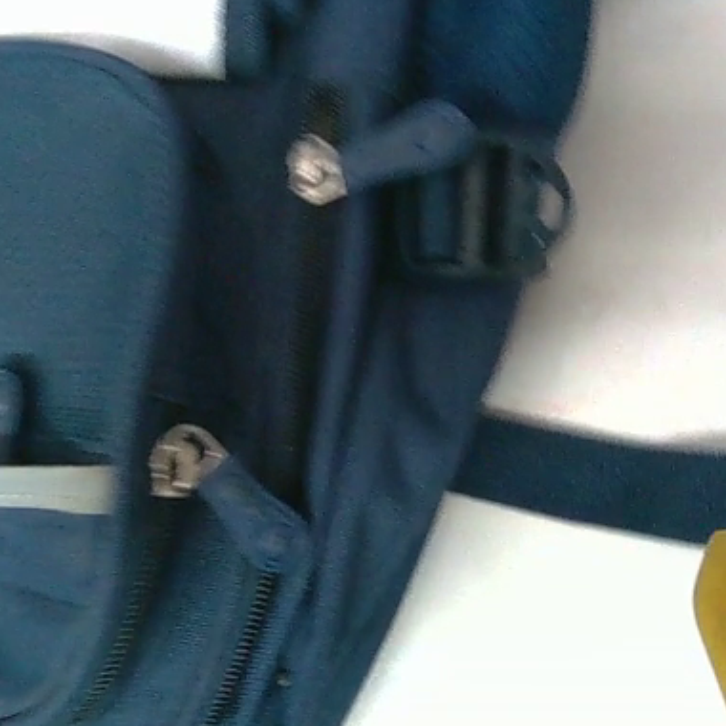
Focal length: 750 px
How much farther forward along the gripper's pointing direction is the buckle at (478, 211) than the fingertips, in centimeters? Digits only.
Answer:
7.9
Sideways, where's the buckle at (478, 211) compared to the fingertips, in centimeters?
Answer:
3.2 to the right
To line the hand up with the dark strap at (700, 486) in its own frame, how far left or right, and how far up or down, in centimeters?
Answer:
9.6 to the right and 5.6 down
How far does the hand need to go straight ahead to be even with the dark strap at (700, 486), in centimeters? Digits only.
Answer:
8.0
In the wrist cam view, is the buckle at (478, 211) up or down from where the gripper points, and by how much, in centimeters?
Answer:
1.8 up
